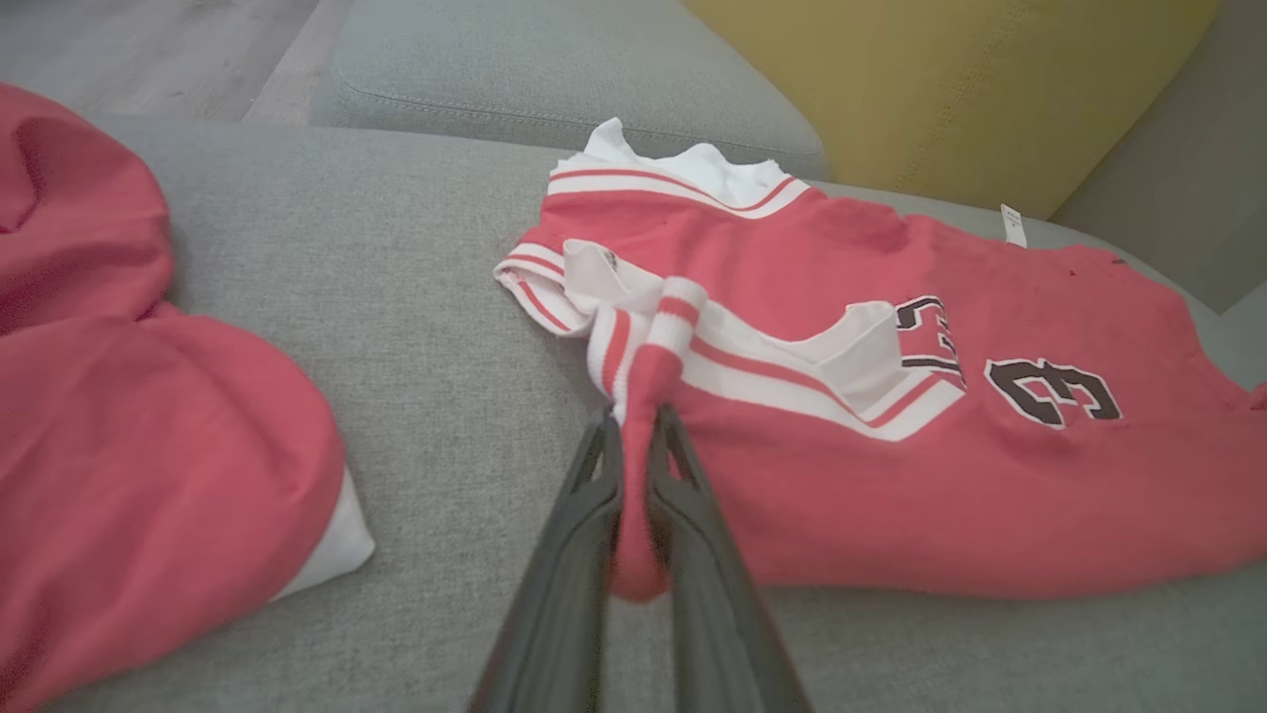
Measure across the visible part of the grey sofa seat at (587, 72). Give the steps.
Actual span ≈ 49.7 cm
Edge pixels: (337, 45), (780, 93)
Apparent span = √((780 − 337)² + (93 − 45)²) = 446 px
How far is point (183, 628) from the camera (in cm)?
9.2
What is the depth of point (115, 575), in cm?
9.2
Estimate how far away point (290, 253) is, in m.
0.181
